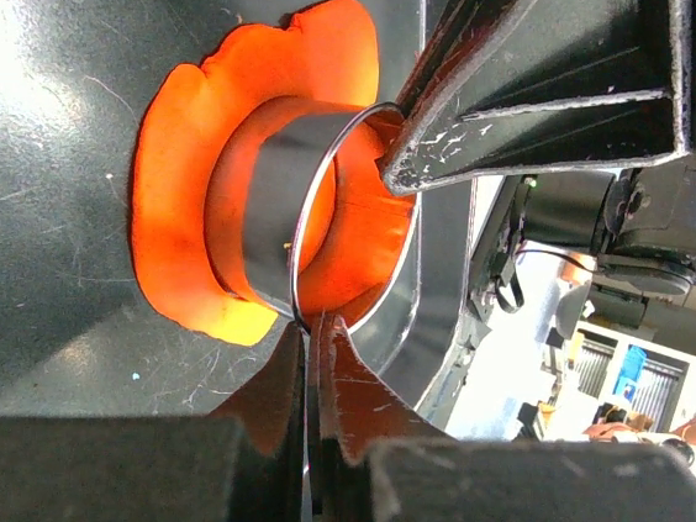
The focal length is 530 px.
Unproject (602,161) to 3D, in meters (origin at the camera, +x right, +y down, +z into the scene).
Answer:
(0.067, -0.027, 0.145)

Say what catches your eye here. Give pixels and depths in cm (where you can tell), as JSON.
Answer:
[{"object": "ring cutter", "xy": [277, 210]}, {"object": "dough", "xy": [178, 198], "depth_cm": 13.4}]

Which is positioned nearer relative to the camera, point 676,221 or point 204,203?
point 204,203

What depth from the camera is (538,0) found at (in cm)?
11.8

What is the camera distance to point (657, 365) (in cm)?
361.9

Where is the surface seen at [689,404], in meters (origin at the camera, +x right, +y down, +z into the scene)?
(2.146, 0.903, 3.471)

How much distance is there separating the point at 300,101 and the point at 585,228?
29.6cm

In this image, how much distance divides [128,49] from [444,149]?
9.0 cm

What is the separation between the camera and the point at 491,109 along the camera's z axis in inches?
5.63

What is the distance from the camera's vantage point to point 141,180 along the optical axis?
12.4 cm

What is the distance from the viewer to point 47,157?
104 mm

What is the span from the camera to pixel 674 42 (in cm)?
11.1

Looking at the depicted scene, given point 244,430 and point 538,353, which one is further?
point 538,353

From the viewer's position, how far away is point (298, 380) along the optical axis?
0.322ft

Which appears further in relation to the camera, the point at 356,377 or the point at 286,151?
the point at 286,151

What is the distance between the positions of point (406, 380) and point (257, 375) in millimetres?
213

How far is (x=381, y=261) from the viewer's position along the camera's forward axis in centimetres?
18.7

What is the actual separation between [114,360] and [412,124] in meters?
0.103
